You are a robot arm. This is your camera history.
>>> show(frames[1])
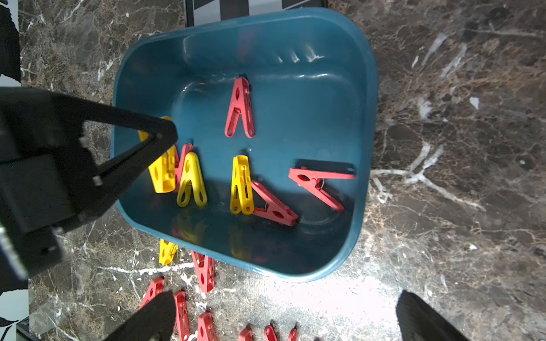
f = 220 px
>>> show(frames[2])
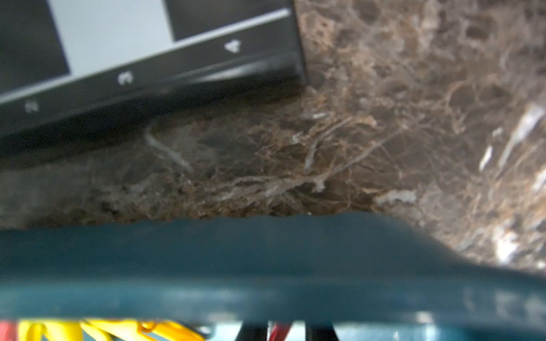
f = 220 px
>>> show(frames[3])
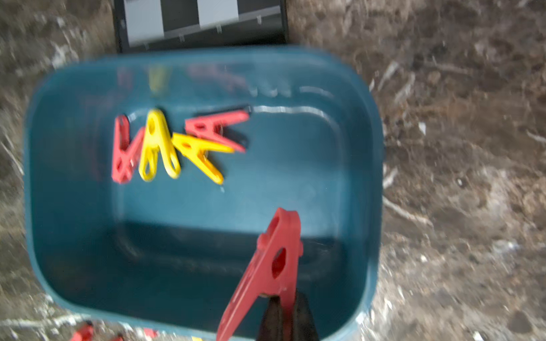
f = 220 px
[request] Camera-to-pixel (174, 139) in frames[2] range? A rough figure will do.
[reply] 4 in
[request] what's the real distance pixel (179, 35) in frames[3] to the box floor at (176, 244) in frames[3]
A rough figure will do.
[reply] 7 in
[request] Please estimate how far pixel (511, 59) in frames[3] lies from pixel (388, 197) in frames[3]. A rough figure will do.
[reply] 5 in
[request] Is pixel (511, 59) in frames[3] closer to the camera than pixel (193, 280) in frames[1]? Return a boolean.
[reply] True
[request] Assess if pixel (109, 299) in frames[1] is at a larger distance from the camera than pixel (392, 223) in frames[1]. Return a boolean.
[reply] True
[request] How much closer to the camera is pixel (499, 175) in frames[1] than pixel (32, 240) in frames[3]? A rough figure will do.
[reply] 1 in
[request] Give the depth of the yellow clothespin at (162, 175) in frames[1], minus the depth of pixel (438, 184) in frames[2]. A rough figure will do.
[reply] 4 in
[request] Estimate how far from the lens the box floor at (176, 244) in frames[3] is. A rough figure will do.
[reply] 8 in
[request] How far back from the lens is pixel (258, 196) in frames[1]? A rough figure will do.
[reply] 9 in
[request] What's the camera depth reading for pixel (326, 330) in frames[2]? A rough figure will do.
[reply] 3 in
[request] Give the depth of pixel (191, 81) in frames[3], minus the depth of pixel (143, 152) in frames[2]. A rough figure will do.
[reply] 3 in
